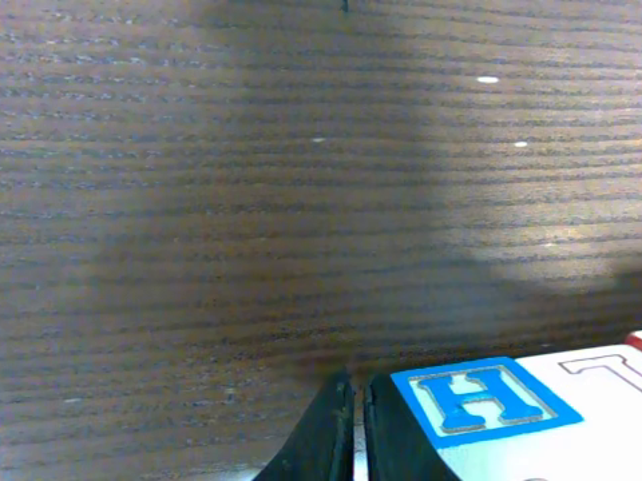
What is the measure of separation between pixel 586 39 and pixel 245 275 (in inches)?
4.07

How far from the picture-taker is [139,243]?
0.303ft

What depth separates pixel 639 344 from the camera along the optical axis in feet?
0.34

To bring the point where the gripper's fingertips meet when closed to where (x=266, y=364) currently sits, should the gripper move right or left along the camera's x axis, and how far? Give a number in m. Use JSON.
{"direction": "left", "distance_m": 0.019}

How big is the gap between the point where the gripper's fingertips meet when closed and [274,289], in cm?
2.9

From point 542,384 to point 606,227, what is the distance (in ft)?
0.15

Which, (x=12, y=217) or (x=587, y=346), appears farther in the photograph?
(x=587, y=346)

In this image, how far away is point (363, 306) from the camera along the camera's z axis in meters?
0.10

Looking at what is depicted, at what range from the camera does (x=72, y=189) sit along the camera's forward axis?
0.296 feet

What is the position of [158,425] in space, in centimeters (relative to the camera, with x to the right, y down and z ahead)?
(-3.4, 3.9, 9.4)

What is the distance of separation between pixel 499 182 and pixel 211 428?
87 mm

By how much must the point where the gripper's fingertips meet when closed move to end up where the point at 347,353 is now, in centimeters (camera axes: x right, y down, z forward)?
(-0.1, -0.8, 0.5)

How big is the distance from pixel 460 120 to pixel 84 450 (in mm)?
109

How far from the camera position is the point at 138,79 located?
0.299ft

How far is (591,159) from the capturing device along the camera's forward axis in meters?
0.11

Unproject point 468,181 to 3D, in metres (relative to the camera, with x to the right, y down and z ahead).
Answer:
(0.036, -0.014, 0.102)

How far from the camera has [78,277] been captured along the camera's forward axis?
0.09 metres

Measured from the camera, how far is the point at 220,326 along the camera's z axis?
0.313 ft

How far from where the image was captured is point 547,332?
10.7 centimetres

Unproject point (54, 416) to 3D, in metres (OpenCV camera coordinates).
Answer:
(-0.053, 0.035, 0.091)

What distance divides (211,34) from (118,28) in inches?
0.71

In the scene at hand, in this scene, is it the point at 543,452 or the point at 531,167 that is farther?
the point at 531,167

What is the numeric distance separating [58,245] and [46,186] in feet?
0.04
